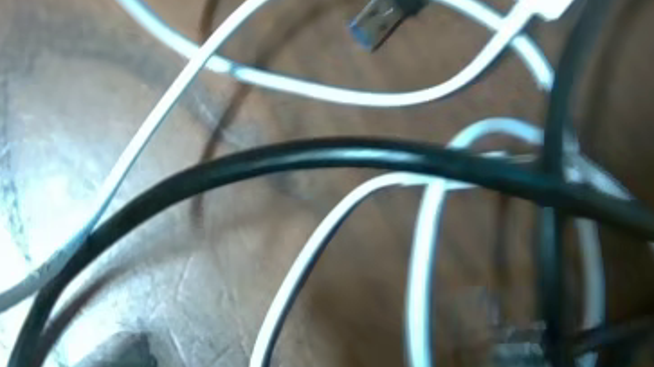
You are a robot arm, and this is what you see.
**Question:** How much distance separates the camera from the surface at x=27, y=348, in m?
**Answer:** 0.141 metres

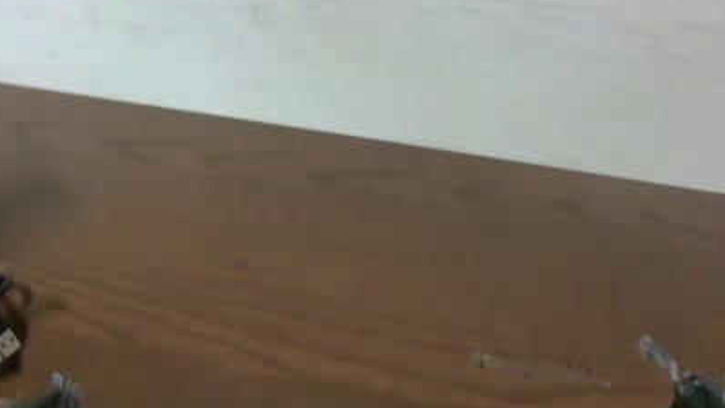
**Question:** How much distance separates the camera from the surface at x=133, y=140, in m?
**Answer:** 0.570 metres

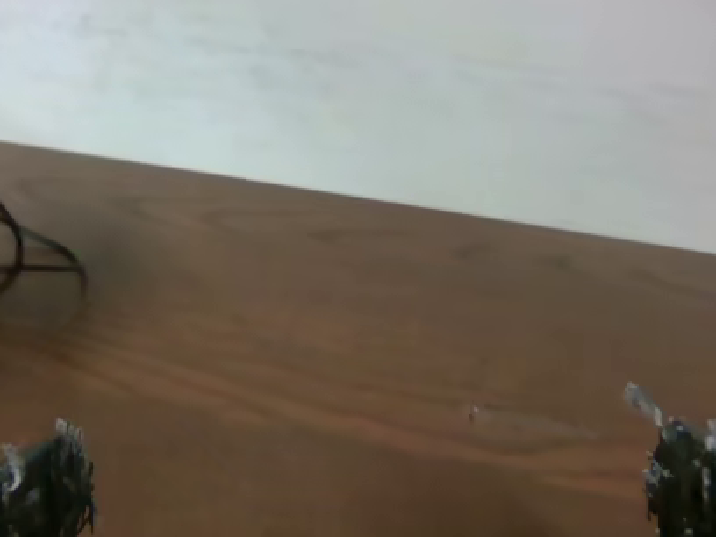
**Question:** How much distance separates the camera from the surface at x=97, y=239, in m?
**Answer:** 0.491 metres

